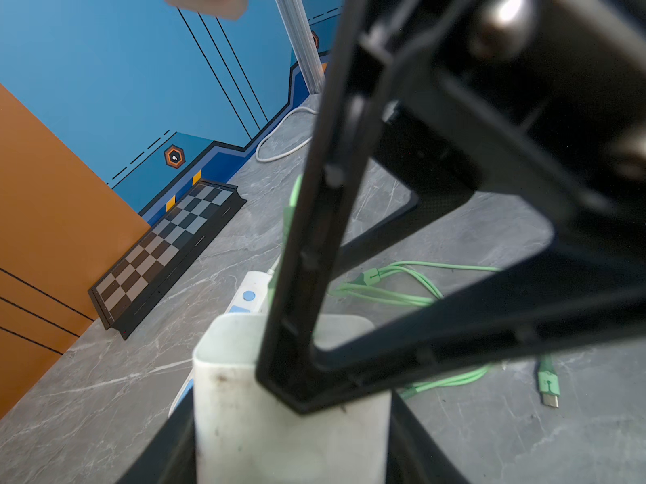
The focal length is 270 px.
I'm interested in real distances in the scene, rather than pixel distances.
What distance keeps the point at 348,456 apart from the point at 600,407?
0.243 meters

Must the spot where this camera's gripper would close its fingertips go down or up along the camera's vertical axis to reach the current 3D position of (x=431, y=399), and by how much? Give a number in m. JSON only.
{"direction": "down", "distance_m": 0.076}

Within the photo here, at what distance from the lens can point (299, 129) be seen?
0.659m

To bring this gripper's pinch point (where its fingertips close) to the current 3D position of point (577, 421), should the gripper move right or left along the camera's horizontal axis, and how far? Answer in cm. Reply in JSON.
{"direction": "right", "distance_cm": 18.6}

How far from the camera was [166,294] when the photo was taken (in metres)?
0.452

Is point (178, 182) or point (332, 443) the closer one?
point (332, 443)

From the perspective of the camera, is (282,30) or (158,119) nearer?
(158,119)

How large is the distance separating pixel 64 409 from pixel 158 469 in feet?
1.667

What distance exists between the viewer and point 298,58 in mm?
745

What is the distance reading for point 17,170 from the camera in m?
0.375

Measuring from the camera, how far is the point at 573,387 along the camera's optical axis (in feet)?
0.733

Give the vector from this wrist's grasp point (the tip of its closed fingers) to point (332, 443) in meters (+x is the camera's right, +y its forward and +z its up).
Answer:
(0.013, -0.029, 0.004)

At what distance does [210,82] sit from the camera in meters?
0.580

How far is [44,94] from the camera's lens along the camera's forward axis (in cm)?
37.9

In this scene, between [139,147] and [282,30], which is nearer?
[139,147]

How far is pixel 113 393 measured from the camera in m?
0.356

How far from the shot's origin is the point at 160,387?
33.8 centimetres

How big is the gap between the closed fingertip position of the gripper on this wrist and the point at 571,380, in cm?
23.9

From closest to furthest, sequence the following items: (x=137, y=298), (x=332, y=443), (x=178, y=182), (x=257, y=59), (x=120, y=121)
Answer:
(x=332, y=443), (x=137, y=298), (x=120, y=121), (x=178, y=182), (x=257, y=59)

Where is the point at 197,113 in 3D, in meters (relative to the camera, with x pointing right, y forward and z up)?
(-0.280, 0.571, 0.268)

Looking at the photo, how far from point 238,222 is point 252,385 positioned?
1.550ft

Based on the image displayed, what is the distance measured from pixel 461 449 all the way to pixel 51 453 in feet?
1.629

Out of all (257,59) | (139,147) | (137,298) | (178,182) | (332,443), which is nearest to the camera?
(332,443)

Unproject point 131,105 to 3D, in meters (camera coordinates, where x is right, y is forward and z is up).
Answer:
(-0.362, 0.473, 0.243)

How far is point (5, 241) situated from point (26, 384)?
254mm

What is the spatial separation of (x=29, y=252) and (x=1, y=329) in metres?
0.130

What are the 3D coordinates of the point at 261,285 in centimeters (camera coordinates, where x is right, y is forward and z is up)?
(-8.2, 34.9, -5.3)
